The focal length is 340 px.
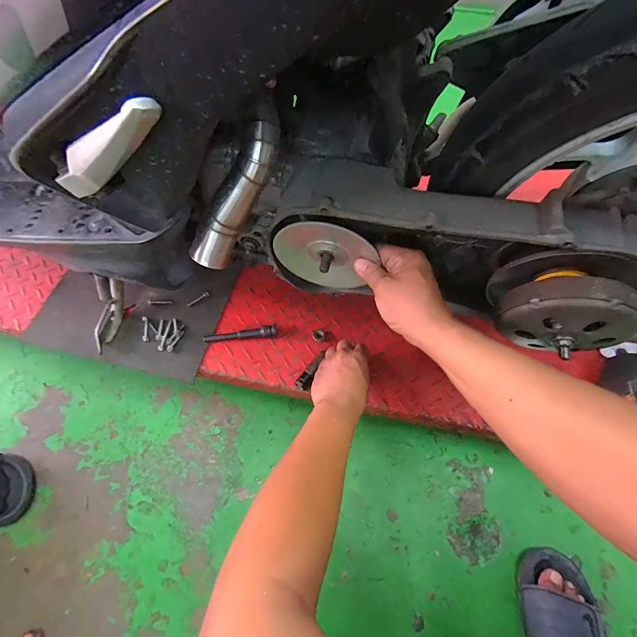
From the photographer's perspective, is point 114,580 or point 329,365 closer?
point 329,365

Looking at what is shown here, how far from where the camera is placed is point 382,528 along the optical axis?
60.2 centimetres

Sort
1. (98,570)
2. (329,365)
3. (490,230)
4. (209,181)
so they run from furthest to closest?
(98,570), (329,365), (209,181), (490,230)

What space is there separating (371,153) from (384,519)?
59.2cm

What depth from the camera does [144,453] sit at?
0.65 m

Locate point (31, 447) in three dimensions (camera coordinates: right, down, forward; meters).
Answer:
(-0.532, 0.240, 0.635)

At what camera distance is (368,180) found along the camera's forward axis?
37.9 cm

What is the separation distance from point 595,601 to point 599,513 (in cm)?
48.6

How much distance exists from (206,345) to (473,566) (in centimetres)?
59.5

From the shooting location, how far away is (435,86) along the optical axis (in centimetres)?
43.3

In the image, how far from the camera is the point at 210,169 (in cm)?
43.0

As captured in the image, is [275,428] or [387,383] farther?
[275,428]

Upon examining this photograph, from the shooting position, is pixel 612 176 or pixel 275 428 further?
pixel 275 428

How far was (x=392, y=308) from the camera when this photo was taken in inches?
14.40

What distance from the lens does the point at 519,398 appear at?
29.9 cm

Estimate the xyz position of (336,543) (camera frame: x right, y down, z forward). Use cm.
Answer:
(3.1, 38.1, 58.0)

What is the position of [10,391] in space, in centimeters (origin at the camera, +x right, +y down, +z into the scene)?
(-62.0, 14.7, 68.9)

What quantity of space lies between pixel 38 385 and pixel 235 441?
16.57 inches

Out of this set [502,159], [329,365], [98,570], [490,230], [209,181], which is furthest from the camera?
[98,570]

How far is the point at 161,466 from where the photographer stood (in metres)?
0.64

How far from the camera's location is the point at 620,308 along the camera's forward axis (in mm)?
319

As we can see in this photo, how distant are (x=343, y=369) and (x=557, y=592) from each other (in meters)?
0.50

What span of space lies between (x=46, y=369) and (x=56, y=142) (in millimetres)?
643
